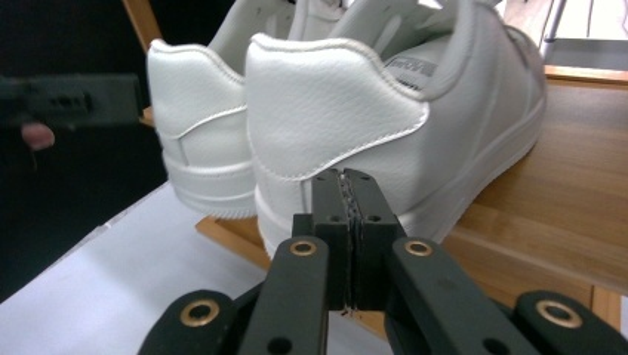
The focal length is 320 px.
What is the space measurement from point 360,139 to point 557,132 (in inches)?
7.35

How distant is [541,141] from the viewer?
222 millimetres

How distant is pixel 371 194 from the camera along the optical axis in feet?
0.296

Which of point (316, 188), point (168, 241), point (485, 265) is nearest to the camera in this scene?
point (316, 188)

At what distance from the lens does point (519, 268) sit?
34.4 cm

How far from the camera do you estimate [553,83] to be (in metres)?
0.282

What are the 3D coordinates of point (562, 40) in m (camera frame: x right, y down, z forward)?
(1.088, -0.598, 1.398)

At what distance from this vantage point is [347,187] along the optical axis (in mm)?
97

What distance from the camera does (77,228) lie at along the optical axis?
3.800 ft

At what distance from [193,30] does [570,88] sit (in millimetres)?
1343

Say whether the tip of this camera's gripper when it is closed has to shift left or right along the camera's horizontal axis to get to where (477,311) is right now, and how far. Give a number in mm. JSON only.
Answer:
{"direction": "right", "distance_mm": 18}

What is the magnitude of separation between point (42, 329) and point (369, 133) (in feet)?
1.544

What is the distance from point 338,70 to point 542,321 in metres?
0.093

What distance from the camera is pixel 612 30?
56.71 inches

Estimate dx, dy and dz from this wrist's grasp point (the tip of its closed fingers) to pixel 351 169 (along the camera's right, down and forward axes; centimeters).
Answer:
(0.5, -0.9, 0.5)

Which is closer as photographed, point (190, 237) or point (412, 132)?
point (412, 132)

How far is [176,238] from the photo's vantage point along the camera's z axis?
456 millimetres

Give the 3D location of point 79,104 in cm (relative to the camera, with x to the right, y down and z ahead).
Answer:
(-12.4, -3.9, 16.9)

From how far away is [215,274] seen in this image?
400mm

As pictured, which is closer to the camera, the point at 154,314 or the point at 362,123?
the point at 362,123

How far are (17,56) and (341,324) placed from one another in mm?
1174

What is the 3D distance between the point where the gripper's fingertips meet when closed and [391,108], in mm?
39

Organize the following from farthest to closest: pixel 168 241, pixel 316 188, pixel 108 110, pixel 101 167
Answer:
pixel 101 167
pixel 168 241
pixel 108 110
pixel 316 188

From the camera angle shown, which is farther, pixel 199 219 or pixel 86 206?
pixel 86 206

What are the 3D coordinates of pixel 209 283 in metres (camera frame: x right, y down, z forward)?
(-0.126, 0.130, 0.391)

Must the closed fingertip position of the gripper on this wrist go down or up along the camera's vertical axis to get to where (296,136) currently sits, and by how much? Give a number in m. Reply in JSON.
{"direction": "up", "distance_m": 0.023}

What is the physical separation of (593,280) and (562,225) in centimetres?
3.1
